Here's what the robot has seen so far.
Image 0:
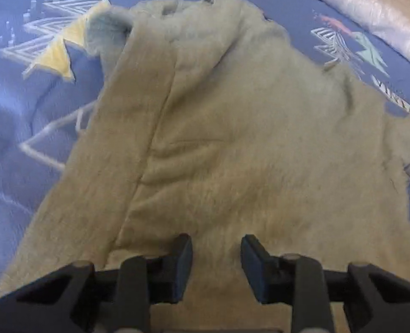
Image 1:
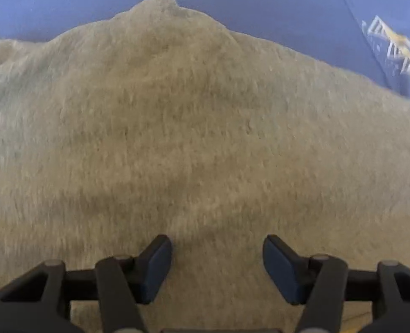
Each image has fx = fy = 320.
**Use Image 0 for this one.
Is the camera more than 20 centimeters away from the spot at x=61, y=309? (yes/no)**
no

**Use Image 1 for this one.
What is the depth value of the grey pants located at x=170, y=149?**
Depth: 17.3 centimeters.

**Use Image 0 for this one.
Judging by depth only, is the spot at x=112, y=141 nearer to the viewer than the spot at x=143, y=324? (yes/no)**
no

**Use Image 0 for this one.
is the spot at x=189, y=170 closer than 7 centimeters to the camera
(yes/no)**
no

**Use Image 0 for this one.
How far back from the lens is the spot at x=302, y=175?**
About 19.7 centimeters.

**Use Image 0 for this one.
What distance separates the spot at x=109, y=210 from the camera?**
13.9 centimeters or so.

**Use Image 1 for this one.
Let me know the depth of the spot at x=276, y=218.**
The depth is 16.7 centimeters.

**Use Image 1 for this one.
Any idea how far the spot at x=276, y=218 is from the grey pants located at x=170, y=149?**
About 6.9 centimeters apart.

